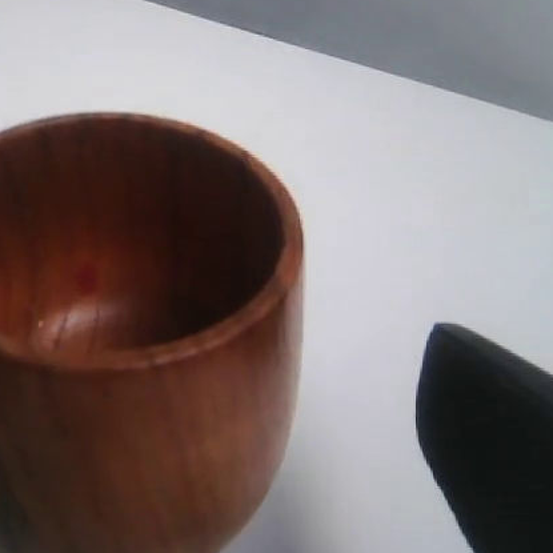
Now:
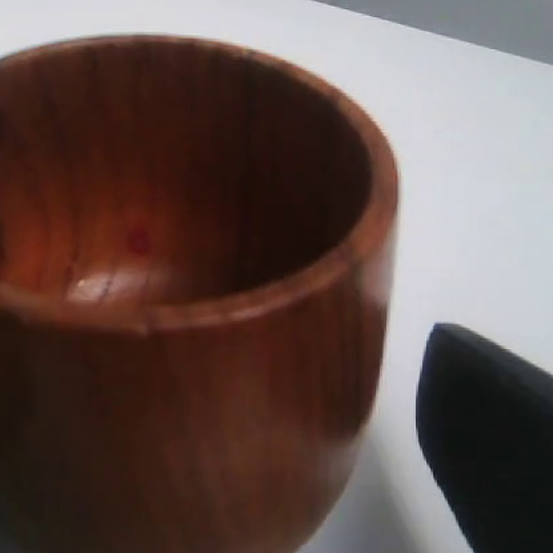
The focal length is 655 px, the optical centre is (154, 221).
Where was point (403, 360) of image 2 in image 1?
[344, 366]
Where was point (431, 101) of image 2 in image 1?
[366, 134]
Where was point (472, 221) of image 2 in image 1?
[401, 243]
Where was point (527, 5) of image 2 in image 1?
[449, 45]
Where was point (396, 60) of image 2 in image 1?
[336, 95]
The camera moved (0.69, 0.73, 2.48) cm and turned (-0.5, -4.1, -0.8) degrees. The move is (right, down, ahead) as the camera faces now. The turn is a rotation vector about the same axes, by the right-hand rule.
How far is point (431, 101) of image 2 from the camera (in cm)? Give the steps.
Match in image 1: (366, 134)
Lens distortion: small
With the camera's turn undone = (366, 134) rotated by (0.5, 4.1, 0.8) degrees = (421, 129)
Disparity in y = 129 - 101 = 28 px
Pixels from centre = 129 - 221 = -92 px
Depth = (focal length * move down - pixels from centre * move ahead) / disparity = (655 * 0.73 - (-92) * 2.48) / 28 = (478.15 - (-228.16)) / 28 = 706.31 / 28 = 25.2 cm
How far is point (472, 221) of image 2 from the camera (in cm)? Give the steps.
Match in image 1: (401, 243)
Lens distortion: small
With the camera's turn undone = (401, 243) rotated by (0.5, 4.1, 0.8) degrees = (456, 242)
Disparity in y = 242 - 221 = 21 px
Pixels from centre = 242 - 221 = 21 px
Depth = (focal length * move down - pixels from centre * move ahead) / disparity = (655 * 0.73 - 21 * 2.48) / 21 = (478.15 - 52.08) / 21 = 426.07 / 21 = 20.3 cm
